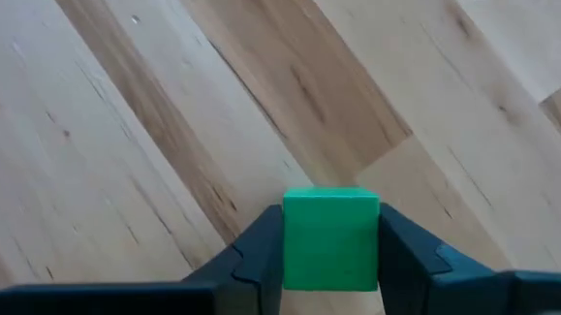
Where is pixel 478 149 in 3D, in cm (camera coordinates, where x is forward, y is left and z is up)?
(11.7, -7.6, 0.3)

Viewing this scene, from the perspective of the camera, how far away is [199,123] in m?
0.13

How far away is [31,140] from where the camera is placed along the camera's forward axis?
0.462ft

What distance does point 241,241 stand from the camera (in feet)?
0.25

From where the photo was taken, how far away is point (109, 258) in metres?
0.14

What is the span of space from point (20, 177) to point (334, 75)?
0.468ft

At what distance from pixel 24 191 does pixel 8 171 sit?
0.039 ft

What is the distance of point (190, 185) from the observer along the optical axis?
131mm

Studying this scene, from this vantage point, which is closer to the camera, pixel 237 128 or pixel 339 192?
pixel 339 192

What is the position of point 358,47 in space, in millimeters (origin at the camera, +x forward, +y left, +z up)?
(123, -31, 43)

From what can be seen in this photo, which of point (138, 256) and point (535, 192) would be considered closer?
point (535, 192)

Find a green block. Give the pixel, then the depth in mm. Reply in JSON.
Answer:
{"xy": [330, 236], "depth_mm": 92}

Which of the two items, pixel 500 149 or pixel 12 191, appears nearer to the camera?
pixel 500 149

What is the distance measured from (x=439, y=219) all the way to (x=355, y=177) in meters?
0.04

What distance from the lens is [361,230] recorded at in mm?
91

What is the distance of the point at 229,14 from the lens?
0.426 feet

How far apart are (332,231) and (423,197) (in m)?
0.05

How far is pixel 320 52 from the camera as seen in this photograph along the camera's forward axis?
12.5 cm
